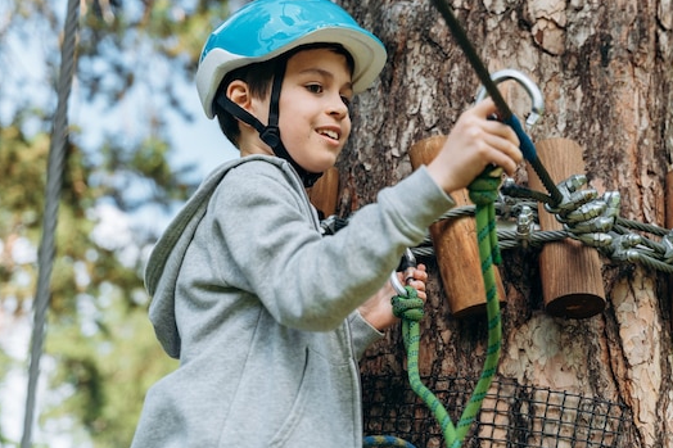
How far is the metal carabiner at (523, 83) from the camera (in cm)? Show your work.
Opposite edges: (479, 86), (541, 116)
Actual size ≈ 9.9 cm
Size in the image = √((541 - 479)² + (116 - 86)²) = 69 px
Focal length ≈ 1010 px
Distance = focal length · actual size / size in the image = 1010 · 9.9 / 69 = 144.9 cm
